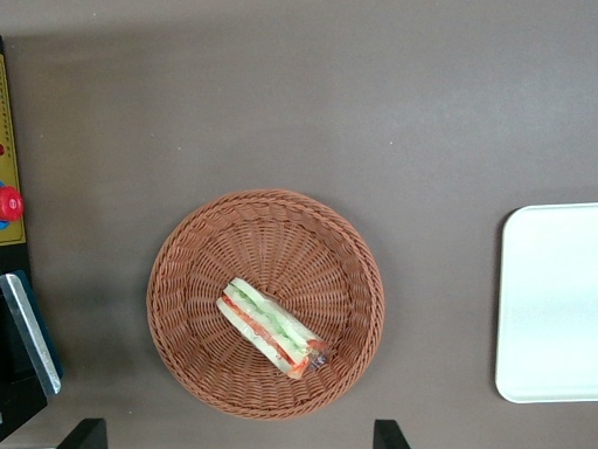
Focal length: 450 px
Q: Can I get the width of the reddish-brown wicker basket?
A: That'd be about 292 mm.
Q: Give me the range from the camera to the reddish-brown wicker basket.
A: Maybe 581 mm.
